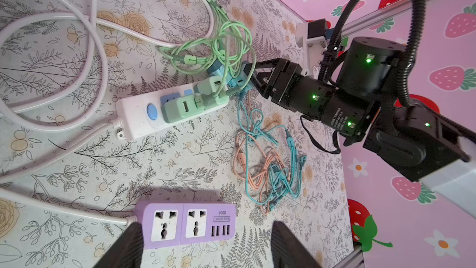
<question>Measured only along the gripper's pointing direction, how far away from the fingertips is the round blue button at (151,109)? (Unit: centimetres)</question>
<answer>17.8 cm</answer>
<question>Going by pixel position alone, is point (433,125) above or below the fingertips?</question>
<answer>above</answer>
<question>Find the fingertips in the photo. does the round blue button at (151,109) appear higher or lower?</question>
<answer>higher</answer>
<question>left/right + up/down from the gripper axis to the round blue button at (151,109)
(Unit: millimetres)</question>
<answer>77 mm to the left and 29 mm down</answer>
